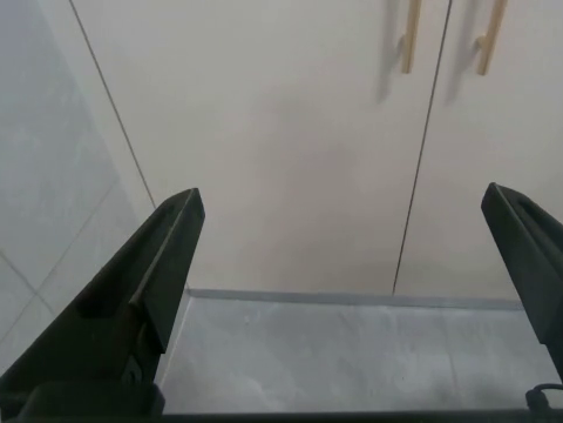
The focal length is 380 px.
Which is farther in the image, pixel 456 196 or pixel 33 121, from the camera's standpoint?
pixel 456 196

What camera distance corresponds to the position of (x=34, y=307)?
425 millimetres

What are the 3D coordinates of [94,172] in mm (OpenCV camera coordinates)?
(-240, -50, 514)

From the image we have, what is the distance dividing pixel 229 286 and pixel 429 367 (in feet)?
1.355

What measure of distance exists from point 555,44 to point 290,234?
1.393ft

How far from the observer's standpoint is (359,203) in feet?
1.851

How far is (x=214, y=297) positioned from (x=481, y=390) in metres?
0.561

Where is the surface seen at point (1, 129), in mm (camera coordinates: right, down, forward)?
(-261, -76, 381)

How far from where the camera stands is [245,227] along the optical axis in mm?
615

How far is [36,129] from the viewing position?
42.3cm

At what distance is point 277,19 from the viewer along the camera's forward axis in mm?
405

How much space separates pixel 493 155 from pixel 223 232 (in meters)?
0.414

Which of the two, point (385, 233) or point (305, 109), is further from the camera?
point (385, 233)

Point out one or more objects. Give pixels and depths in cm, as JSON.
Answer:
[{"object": "cupboard doors", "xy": [293, 118], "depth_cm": 48.1}]

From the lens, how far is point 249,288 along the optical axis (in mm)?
719

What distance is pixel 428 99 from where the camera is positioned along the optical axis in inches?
17.55

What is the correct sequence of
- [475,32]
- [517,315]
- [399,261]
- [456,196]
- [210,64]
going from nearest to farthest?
[475,32] < [210,64] < [456,196] < [399,261] < [517,315]

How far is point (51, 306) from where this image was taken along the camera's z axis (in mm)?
445
